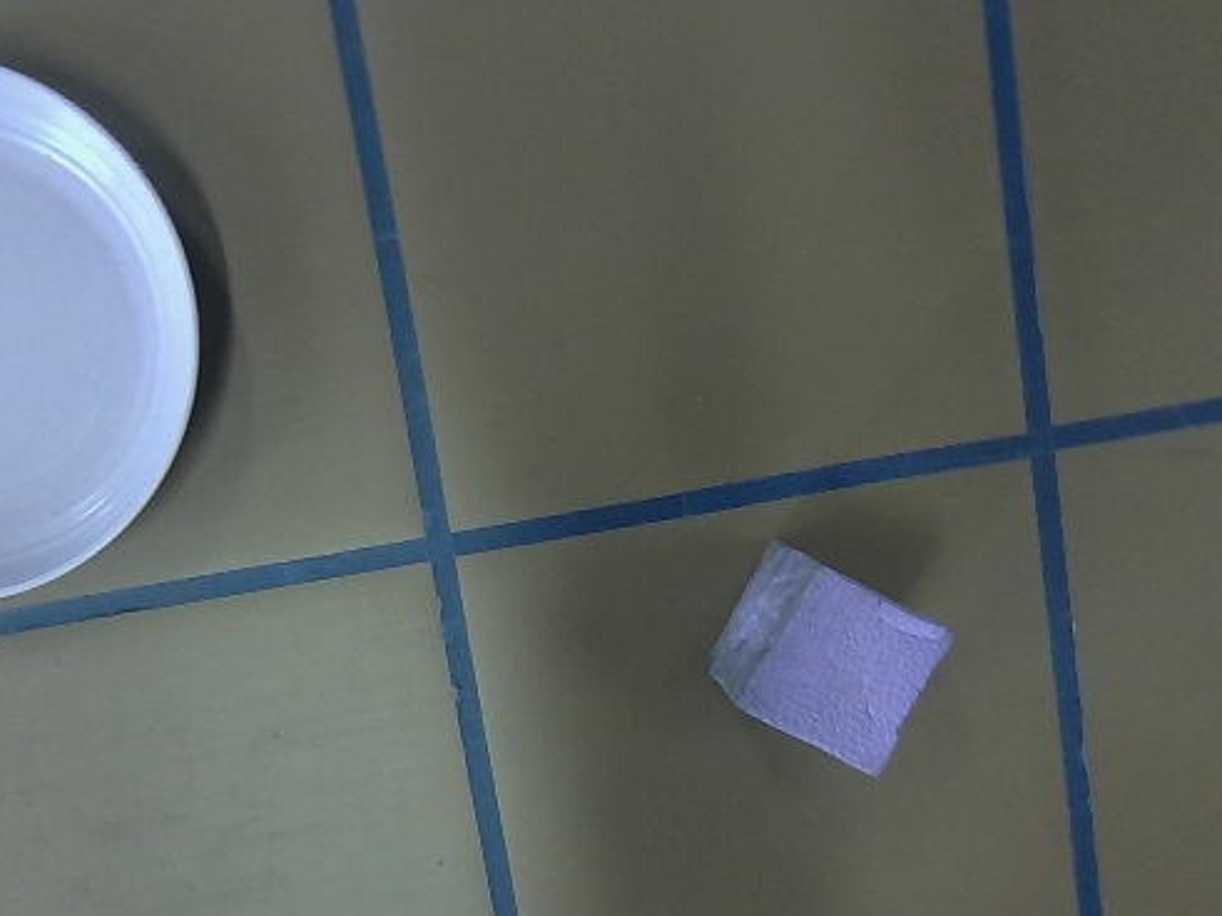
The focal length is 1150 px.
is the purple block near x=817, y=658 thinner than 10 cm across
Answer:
Yes.
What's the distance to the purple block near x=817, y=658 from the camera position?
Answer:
The camera is 400 mm from the purple block near x=817, y=658.
